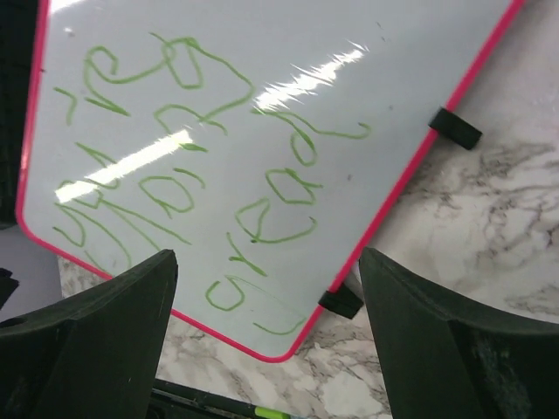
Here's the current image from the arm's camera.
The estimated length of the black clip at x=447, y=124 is 31 mm.
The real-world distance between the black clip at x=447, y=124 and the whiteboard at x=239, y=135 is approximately 134 mm.
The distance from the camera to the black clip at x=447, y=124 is 206 mm.
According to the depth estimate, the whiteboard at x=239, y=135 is 241 mm from the camera.
